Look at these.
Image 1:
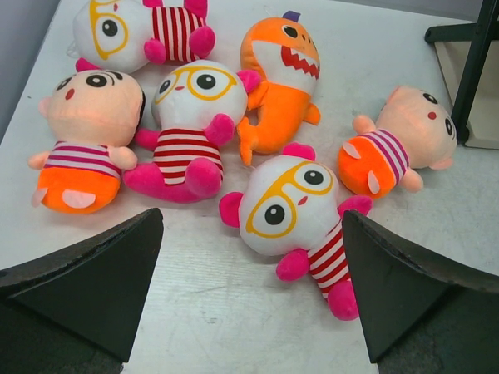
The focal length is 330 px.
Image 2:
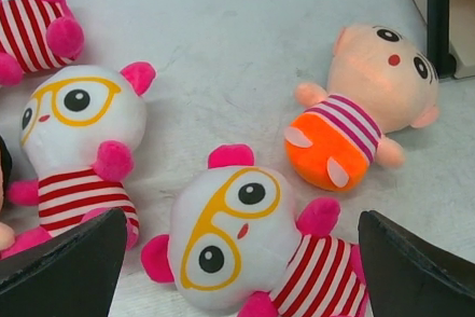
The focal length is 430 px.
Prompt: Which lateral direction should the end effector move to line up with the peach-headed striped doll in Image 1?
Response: left

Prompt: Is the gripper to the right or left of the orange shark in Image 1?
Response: left

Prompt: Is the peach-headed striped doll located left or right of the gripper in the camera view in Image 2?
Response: right

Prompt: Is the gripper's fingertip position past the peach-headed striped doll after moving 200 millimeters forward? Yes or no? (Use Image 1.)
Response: yes

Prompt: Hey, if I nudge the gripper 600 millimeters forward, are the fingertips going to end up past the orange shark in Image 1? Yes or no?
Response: yes

